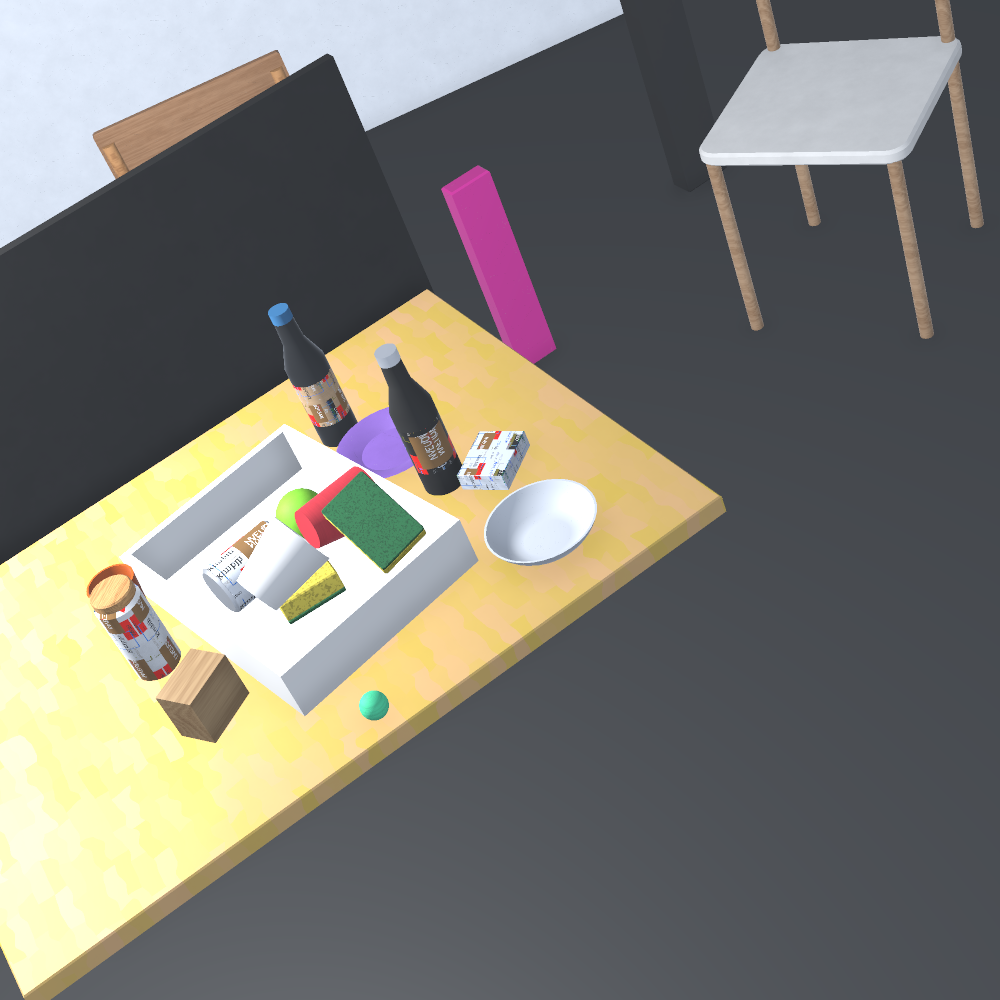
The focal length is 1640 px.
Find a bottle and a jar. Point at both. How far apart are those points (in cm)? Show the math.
Bottle: at (419, 425), depth ≈ 214.2 cm
Jar: at (135, 627), depth ≈ 206.6 cm
Gap across the image ≈ 43.9 cm
Depth gap = 214.2 - 206.6 = 7.6 cm
Straight-line distance = √(gap across the image² + depth gap²) = √(43.9² + 7.6²) = 44.6 cm
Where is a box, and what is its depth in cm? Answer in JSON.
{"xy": [493, 460], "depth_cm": 219.6}
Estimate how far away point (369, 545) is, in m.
2.050
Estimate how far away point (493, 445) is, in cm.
222.0
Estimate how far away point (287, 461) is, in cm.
234.2
